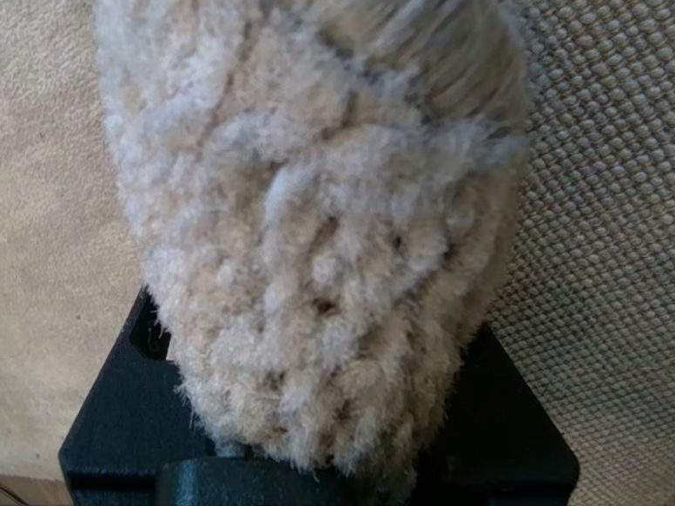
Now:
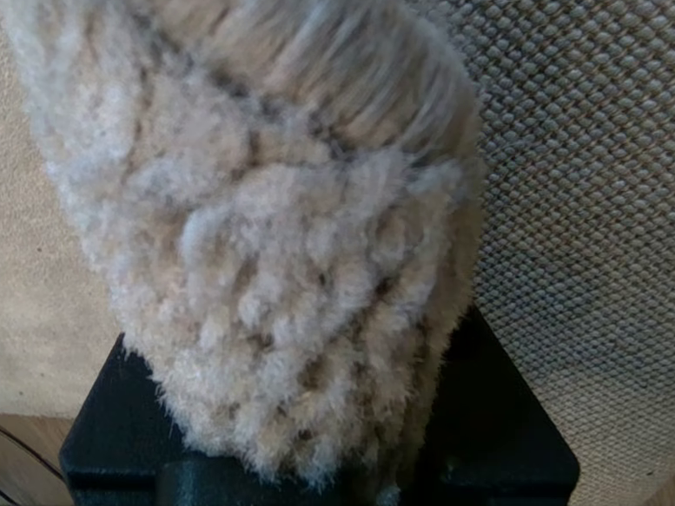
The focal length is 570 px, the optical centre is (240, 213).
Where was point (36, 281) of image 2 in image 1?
[69, 346]
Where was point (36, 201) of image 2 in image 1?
[81, 272]
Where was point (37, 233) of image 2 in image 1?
[78, 302]
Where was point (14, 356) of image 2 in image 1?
[36, 418]
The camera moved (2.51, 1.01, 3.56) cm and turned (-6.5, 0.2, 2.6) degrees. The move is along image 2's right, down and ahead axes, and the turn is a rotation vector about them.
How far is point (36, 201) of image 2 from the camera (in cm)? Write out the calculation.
In image 1: (81, 272)
Lens distortion: small
Without the rotation = (81, 272) rotated by (6.5, -0.2, -2.6) degrees = (81, 214)
Shift in x = 81 - 36 = 45 px
Pixels from centre = 81 - 240 = -159 px
Depth = (focal length · move right - pixels from centre · move ahead) / shift = (570 · 2.51 - (-159) · 3.56) / 45 = (1430.7 - (-566.04)) / 45 = 1996.74 / 45 = 44.4 cm
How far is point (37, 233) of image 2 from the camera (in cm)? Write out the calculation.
In image 1: (78, 302)
Lens distortion: small
Without the rotation = (78, 302) rotated by (6.5, -0.2, -2.6) degrees = (80, 244)
Shift in x = 80 - 37 = 43 px
Pixels from centre = 80 - 240 = -160 px
Depth = (focal length · move right - pixels from centre · move ahead) / shift = (570 · 2.51 - (-160) · 3.56) / 43 = (1430.7 - (-569.6)) / 43 = 2000.3 / 43 = 46.5 cm
